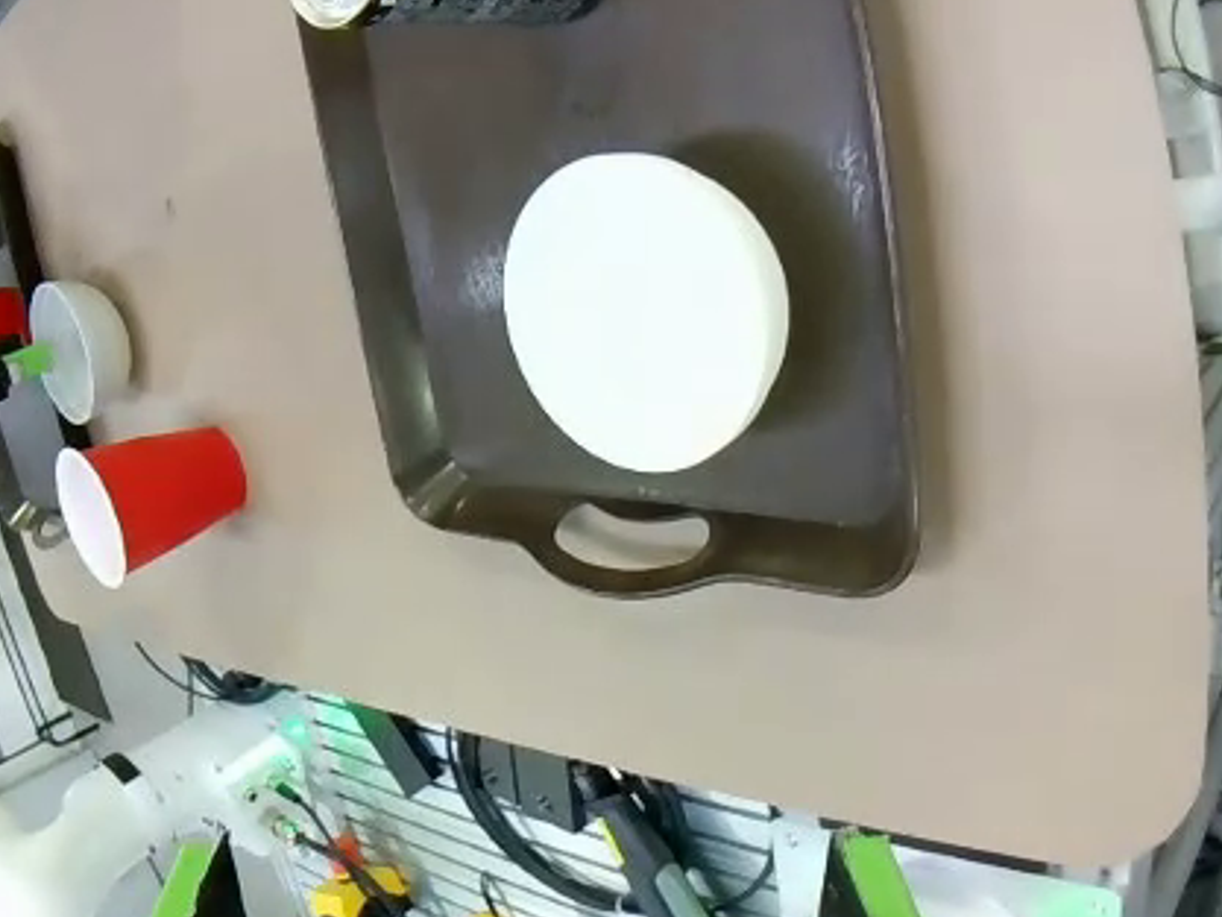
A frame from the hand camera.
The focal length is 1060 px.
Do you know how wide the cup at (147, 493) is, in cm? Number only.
7.9
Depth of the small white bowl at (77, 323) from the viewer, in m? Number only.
0.716
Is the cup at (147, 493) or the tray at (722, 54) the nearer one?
tray
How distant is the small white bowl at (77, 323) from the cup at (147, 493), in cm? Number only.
16.4
